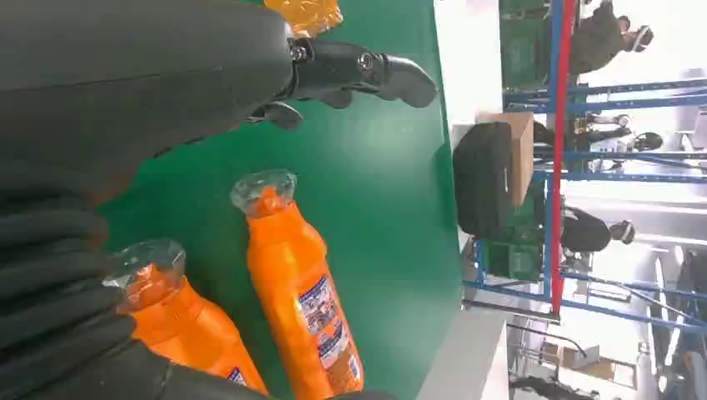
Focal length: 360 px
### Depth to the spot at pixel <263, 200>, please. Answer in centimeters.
31 cm

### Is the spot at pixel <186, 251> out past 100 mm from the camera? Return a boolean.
true

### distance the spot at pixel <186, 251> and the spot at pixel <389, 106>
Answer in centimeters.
40 cm

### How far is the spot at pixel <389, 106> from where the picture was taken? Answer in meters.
0.58 m

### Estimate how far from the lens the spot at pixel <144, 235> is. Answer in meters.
0.26 m

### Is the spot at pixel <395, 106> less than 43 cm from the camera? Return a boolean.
false

